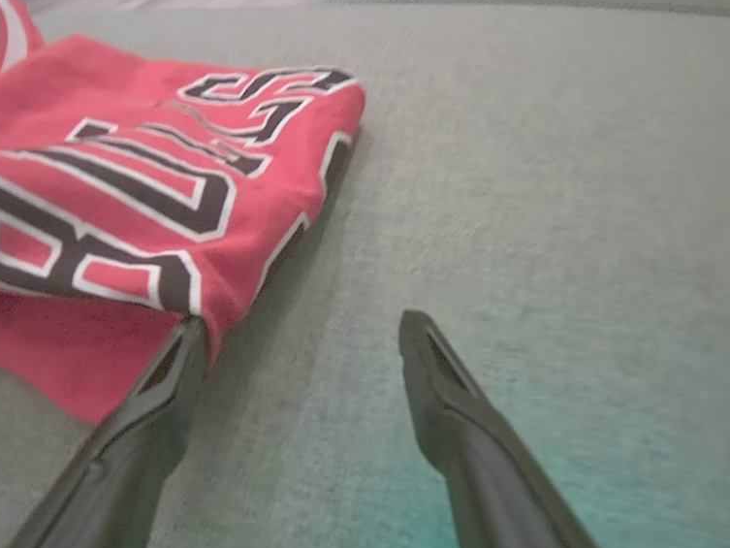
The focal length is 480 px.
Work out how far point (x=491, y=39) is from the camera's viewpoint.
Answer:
26.9cm or so.
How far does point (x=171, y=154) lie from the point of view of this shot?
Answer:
12.8cm from the camera.
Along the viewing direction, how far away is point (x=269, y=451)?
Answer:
Point (x=269, y=451) sits about 11.3cm away.
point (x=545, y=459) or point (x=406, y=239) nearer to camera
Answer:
Closer: point (x=545, y=459)
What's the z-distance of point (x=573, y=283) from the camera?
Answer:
Roughly 14.5cm.
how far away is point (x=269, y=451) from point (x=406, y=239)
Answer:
Roughly 7.8cm.
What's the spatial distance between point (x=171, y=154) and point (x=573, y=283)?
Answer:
12.0cm
